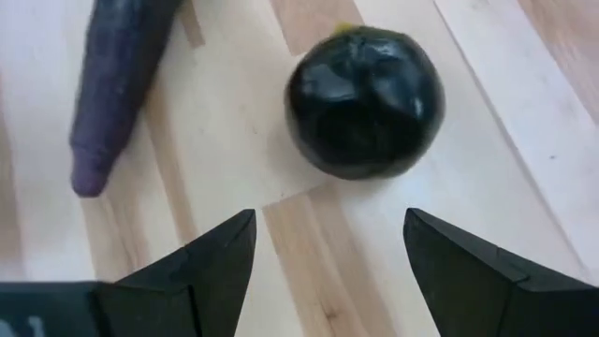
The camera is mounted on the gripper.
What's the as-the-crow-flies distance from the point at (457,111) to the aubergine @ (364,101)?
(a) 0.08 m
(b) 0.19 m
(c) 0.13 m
a
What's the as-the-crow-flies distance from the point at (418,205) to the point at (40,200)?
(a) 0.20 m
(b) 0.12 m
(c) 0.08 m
a
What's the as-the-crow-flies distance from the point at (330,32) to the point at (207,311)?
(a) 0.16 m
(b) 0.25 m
a
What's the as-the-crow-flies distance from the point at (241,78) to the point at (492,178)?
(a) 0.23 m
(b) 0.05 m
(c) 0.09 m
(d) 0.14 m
d
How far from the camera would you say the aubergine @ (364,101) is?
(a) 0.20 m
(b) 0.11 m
b
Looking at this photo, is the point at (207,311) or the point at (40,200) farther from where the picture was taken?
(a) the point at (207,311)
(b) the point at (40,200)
b
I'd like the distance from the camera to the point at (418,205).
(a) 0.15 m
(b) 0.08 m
a
